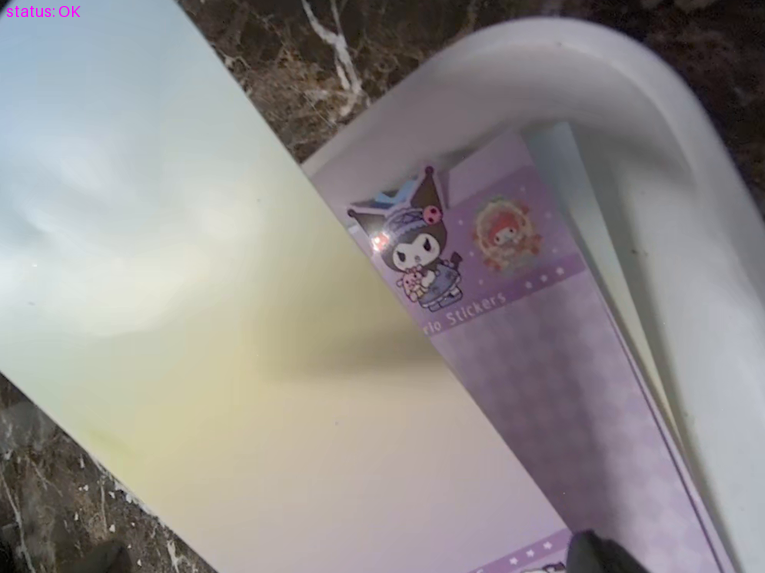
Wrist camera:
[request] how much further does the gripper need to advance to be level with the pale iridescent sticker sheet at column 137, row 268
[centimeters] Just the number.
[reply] 4
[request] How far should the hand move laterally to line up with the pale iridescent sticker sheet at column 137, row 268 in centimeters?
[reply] 5 left
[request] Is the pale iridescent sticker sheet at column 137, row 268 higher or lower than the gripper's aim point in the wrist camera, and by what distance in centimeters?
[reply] 3 up
